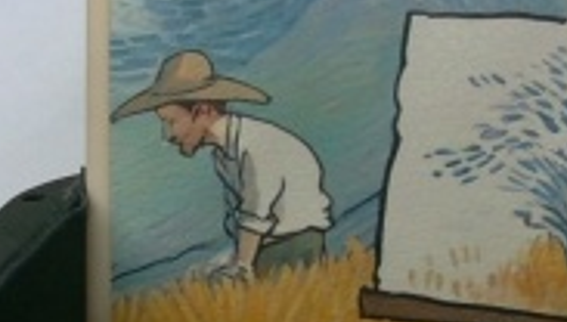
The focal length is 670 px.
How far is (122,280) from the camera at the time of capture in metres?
0.080

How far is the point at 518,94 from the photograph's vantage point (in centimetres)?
7.8

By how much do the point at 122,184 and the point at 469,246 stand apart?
1.62 inches

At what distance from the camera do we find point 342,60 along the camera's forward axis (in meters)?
0.080

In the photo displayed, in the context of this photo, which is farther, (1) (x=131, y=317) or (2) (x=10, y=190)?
(2) (x=10, y=190)

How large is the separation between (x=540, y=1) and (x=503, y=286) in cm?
3.4

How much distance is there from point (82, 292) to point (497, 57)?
56mm

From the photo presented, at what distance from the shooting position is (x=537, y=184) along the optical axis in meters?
0.077

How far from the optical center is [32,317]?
0.073 meters

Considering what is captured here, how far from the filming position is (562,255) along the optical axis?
0.077 metres

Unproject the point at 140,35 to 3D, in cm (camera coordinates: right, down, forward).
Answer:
(-1.7, -1.5, 8.2)

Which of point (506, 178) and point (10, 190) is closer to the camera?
point (506, 178)

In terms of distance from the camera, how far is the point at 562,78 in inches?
3.06

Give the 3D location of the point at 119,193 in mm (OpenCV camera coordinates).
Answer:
(-19, 4, 81)

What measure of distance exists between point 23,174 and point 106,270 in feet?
0.641

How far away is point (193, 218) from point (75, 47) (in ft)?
0.797

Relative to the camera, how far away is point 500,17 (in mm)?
79

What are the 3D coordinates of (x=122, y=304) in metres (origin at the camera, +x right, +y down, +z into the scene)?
(-0.019, 0.017, 0.080)

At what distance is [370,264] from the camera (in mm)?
77
